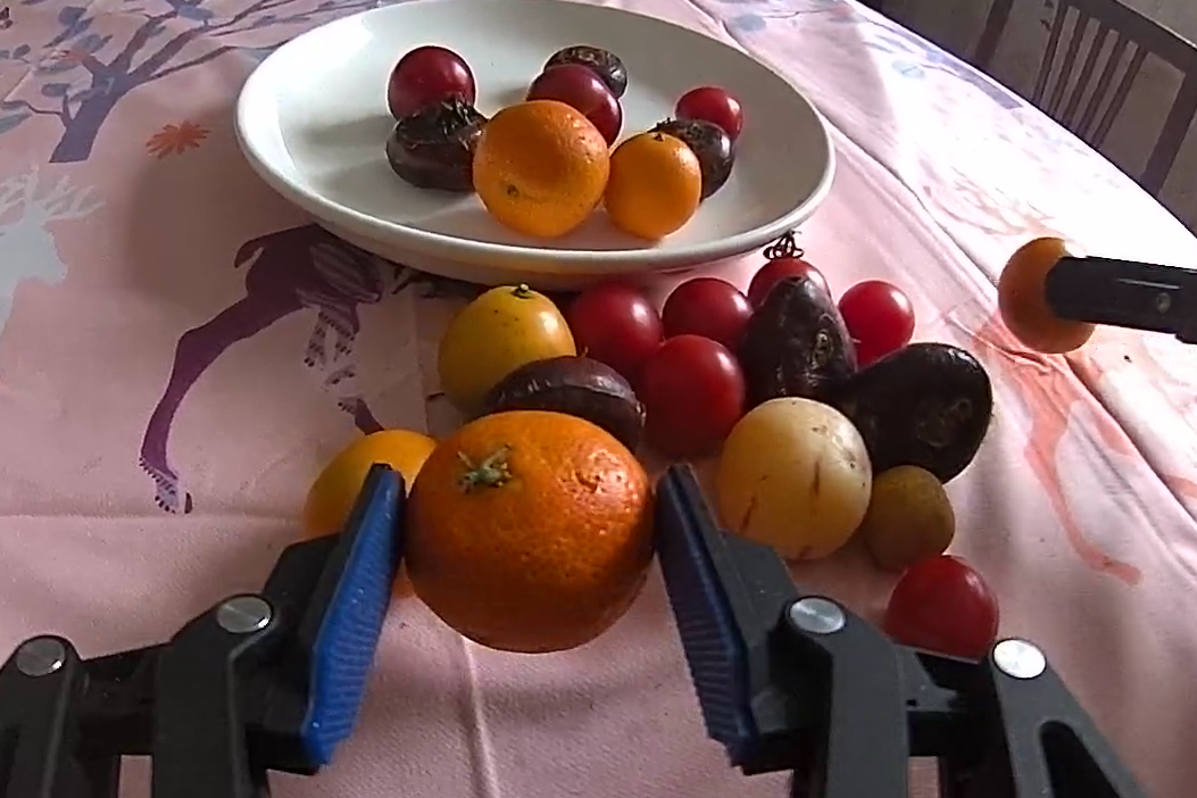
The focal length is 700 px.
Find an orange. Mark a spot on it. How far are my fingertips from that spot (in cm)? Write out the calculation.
Where the fingertips would meet: pixel (526, 493), depth ≈ 13.1 cm
Orange: pixel (528, 514), depth ≈ 10.7 cm
Ahead = object depth − fingertip depth = 10.7 − 13.1 = -2.4 cm
Right of the fingertips ≈ 0.0 cm
Down from the fingertips ≈ -0.3 cm
Distance = √(ahead² + right² + down²) = √((-2.4)² + 0.0² + (-0.3)²) = 2.4 cm
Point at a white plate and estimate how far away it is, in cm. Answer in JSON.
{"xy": [313, 124], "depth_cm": 29.4}
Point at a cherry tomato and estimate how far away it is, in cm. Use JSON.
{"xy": [945, 612], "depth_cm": 12.7}
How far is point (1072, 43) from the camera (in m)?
0.714
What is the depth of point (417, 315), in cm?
22.5
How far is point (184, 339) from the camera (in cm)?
21.0
